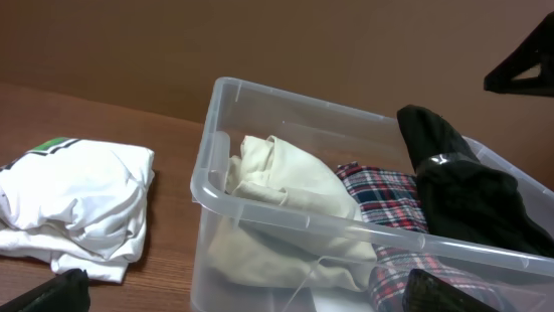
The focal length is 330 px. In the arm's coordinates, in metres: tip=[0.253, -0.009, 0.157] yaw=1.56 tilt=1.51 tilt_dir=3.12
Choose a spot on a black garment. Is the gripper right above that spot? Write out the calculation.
Black garment: at (470, 200)
Spot straight below the gripper: below the image
Error right in the image ~ 0.246 m
Error up in the image ~ 0.205 m
Image right, in the arm's axes = (cos(yaw), sin(yaw)) = (cos(1.56), sin(1.56)) = (0.011, 1.000)
Image up, in the arm's axes = (-sin(yaw), cos(yaw)) = (-1.000, 0.011)
Move = error right * image right + error up * image up = 0.246 * (0.011, 1.000) + 0.205 * (-1.000, 0.011) = (-0.202, 0.248) m
Goal = tip + move = (0.253, -0.009) + (-0.202, 0.248) = (0.051, 0.239) m
Length of the move = sqrt((-0.202)**2 + 0.248**2) = 0.320 m
Lined up (within 0.02 m)? 0.320 >= 0.02, so no
